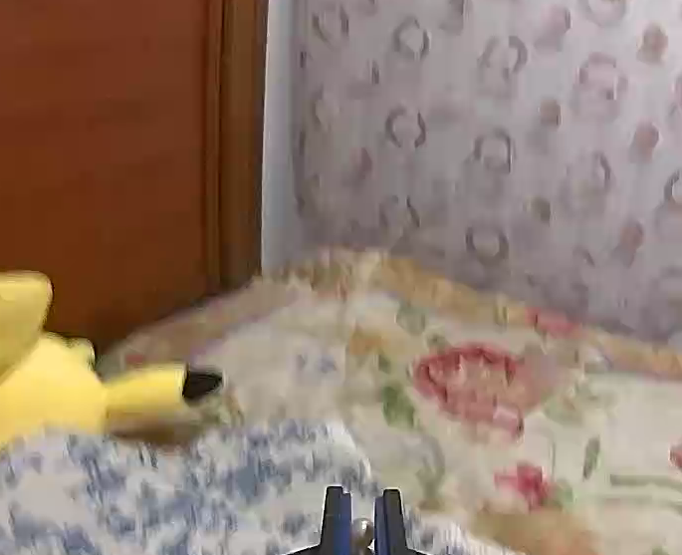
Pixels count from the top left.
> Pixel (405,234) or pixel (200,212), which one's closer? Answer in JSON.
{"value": "pixel (200,212)"}
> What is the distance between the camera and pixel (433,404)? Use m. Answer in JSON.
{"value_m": 1.03}
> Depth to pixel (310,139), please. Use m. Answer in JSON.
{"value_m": 2.32}
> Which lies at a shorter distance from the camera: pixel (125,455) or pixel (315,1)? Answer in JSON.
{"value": "pixel (125,455)"}
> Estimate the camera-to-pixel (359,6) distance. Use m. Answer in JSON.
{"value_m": 2.06}
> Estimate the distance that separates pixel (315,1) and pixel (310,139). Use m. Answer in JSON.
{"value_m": 0.54}
